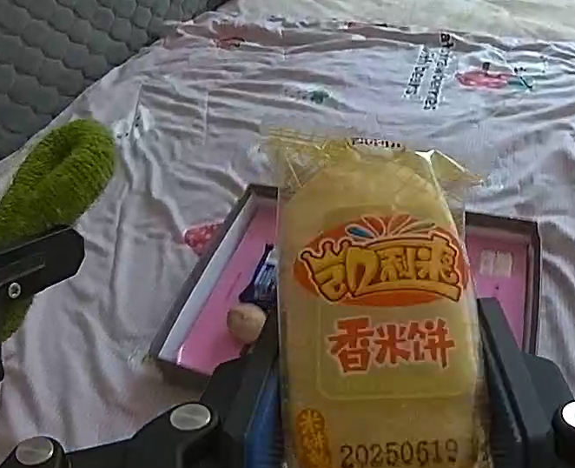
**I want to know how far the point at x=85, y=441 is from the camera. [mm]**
400 millimeters.

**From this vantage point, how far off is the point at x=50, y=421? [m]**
0.413 meters.

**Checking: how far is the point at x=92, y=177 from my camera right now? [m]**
0.189 meters.

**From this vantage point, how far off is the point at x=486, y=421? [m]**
0.087 meters.

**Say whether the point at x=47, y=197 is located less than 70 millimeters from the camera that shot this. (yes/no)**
No.

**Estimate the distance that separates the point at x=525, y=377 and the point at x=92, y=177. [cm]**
16.1 centimeters.

